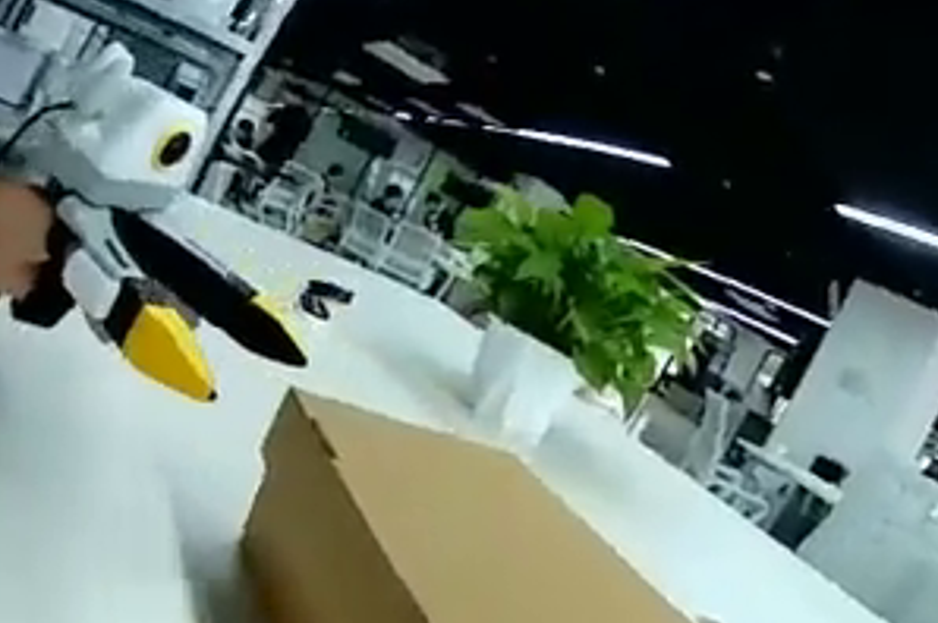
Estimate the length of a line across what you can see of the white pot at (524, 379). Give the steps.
Physical span ≈ 13.6 cm
Edge pixels: (473, 366), (559, 412)
Span in the image = √((559 - 473)² + (412 - 366)²) = 98 px
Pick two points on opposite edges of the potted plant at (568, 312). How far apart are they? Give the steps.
Physical span ≈ 28.2 cm
Edge pixels: (491, 320), (694, 300)
Span in the image = √((694 - 491)² + (320 - 300)²) = 204 px
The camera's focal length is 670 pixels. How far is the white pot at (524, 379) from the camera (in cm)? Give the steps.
Depth = focal length × physical span / span in the image = 670 × 13.6 / 98 = 93.0 cm
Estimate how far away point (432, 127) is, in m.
5.724
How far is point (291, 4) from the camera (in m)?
1.910
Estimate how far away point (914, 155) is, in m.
2.978
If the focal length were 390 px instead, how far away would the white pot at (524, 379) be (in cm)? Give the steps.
Depth = focal length × physical span / span in the image = 390 × 13.6 / 98 = 54.1 cm
